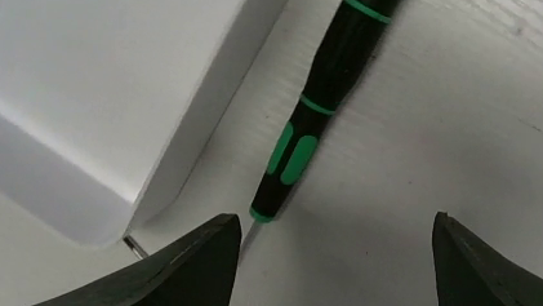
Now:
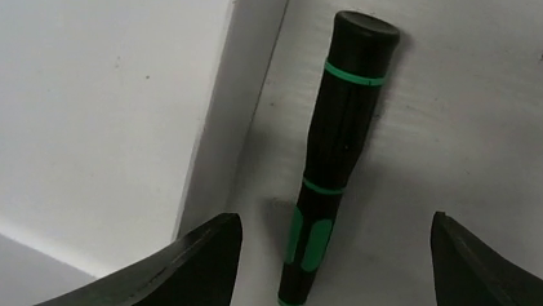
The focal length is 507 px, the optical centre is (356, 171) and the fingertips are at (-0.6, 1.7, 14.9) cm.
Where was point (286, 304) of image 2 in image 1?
[258, 214]
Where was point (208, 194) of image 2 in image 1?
[214, 94]
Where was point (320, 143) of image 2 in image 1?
[326, 63]
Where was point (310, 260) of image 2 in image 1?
[289, 173]
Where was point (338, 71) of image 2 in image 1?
[355, 2]
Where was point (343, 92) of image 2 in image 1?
[355, 22]
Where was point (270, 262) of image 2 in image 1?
[250, 168]
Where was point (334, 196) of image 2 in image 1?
[325, 116]
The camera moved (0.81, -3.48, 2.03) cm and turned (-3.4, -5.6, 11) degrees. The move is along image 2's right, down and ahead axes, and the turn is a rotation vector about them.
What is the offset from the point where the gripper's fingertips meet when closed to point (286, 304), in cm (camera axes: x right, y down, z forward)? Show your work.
Same point in image 1: (258, 214)
Lens distortion: small
With the camera's turn undone = (258, 214) rotated by (3.4, 5.6, -11) degrees = (316, 196)
Disparity in y = 196 - 304 = -108 px
Pixels from centre = 196 - 171 = 25 px
Depth = (focal length * move down - pixels from centre * move ahead) / disparity = (507 * (-3.48) - 25 * 2.03) / (-108) = (-1764.36 - 50.75) / (-108) = -1815.11 / (-108) = 16.8 cm
Right of the camera = (x - centre x) * depth / focal length = (286 - 356) * 16.8 / 507 = -2.3 cm
Down from the camera = (y - centre y) * depth / focal length = (304 - 171) * 16.8 / 507 = 4.4 cm
Offset = (right, down, depth) - fingertips = (-2.3, 4.4, 16.8) - (-0.6, 1.7, 14.9) = (-1.7, 2.7, 1.9) cm
Would closing now pinch that exact spot? no
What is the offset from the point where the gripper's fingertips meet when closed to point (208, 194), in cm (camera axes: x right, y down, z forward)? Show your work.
Same point in image 1: (214, 94)
Lens distortion: small
With the camera's turn undone = (214, 94) rotated by (3.4, 5.6, -11) degrees = (250, 89)
Disparity in y = 89 - 194 = -105 px
Pixels from centre = 89 - 171 = -82 px
Depth = (focal length * move down - pixels from centre * move ahead) / disparity = (507 * (-3.48) - (-82) * 2.03) / (-105) = (-1764.36 - (-166.46)) / (-105) = -1597.9 / (-105) = 15.2 cm
Right of the camera = (x - centre x) * depth / focal length = (208 - 356) * 15.2 / 507 = -4.4 cm
Down from the camera = (y - centre y) * depth / focal length = (194 - 171) * 15.2 / 507 = 0.7 cm
Offset = (right, down, depth) - fingertips = (-4.4, 0.7, 15.2) - (-0.6, 1.7, 14.9) = (-3.8, -1.0, 0.3) cm
Would closing now pinch that exact spot? maybe
